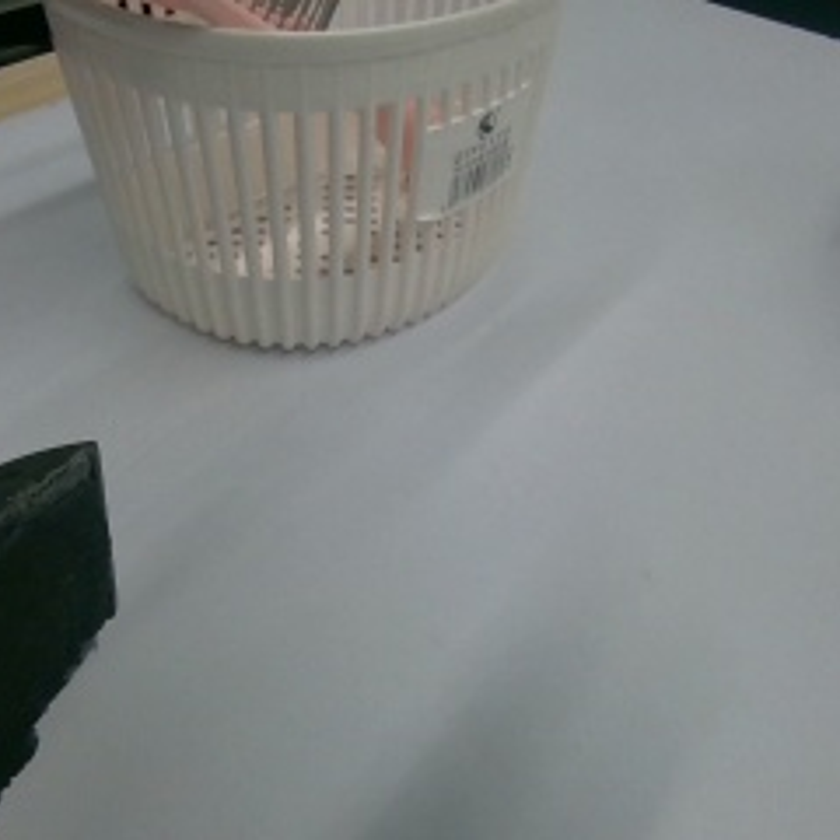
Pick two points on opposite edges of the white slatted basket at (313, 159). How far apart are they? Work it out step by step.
True size ≈ 13.1 cm
Edge pixels: (99, 173), (523, 173)
Size in the image = 523 − 99 = 424 px
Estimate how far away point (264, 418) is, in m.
0.231
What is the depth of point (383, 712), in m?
0.173
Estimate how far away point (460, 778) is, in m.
0.164
